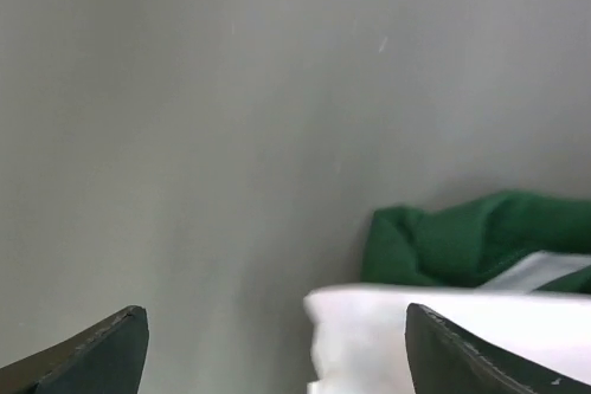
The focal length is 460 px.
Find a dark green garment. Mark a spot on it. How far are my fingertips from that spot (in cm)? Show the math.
Where the fingertips would meet: pixel (274, 317), depth ≈ 14.9 cm
Dark green garment: pixel (461, 245), depth ≈ 18.0 cm
Ahead = object depth - fingertip depth = 18.0 - 14.9 = 3.1 cm
Right of the fingertips ≈ 7.3 cm
Down from the fingertips ≈ -2.4 cm
Straight-line distance = sqrt(ahead^2 + right^2 + down^2) = sqrt(3.1^2 + 7.3^2 + (-2.4)^2) = 8.3 cm
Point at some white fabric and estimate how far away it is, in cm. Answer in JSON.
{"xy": [571, 334], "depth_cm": 16.9}
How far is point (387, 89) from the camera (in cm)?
19.9
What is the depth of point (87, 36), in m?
0.206
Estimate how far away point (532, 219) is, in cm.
19.1
